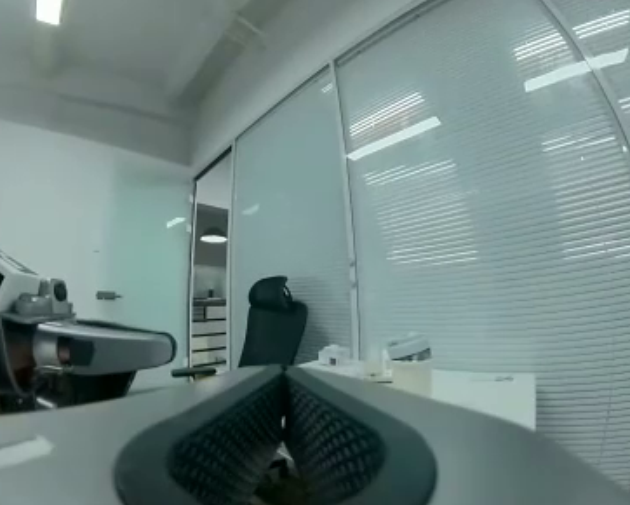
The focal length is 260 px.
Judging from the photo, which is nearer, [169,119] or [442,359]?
[442,359]

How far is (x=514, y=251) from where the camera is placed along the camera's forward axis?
0.779 metres

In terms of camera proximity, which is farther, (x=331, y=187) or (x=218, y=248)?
(x=218, y=248)

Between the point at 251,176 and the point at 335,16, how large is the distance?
4.155 feet

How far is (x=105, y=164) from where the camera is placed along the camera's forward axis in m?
2.021

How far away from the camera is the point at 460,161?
3.013 feet

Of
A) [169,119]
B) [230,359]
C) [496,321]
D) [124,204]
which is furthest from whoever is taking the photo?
[169,119]

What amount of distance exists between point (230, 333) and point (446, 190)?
1653 millimetres

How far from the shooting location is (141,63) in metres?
2.086

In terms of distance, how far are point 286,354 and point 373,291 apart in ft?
1.575

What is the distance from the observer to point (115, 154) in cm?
210.0

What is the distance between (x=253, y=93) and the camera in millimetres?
1924

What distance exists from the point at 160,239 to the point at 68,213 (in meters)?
0.926

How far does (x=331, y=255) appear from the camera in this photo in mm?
1288

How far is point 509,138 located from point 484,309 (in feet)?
1.966

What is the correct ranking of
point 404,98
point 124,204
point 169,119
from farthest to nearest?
1. point 169,119
2. point 124,204
3. point 404,98

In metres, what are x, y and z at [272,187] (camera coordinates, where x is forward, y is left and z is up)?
(1.654, 0.274, 0.426)

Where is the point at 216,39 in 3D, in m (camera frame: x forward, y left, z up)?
(1.912, 0.871, 2.005)

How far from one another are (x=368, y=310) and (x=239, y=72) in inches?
96.12

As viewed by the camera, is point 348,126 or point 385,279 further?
point 348,126

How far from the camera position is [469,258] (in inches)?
34.82

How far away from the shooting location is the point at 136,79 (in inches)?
89.54

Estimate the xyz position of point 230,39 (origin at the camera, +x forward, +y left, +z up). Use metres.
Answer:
(2.045, 0.781, 2.111)
